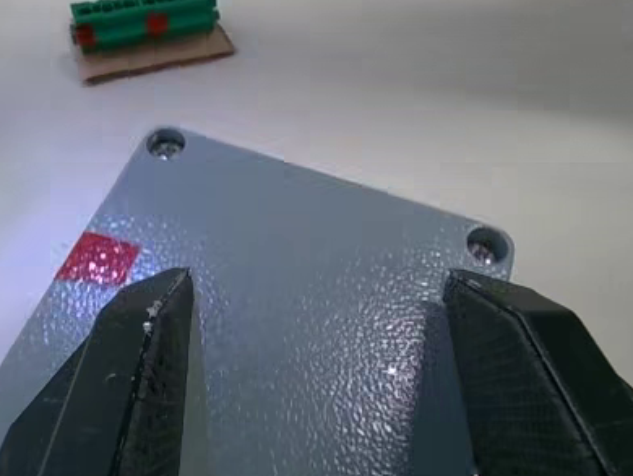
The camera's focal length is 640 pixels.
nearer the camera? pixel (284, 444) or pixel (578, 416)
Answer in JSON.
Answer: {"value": "pixel (578, 416)"}
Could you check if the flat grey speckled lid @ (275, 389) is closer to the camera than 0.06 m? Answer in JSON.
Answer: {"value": false}
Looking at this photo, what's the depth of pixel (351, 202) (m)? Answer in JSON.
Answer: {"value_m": 0.119}
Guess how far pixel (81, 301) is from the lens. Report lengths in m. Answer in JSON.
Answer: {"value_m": 0.104}
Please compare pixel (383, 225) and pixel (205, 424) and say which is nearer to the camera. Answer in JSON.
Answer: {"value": "pixel (205, 424)"}
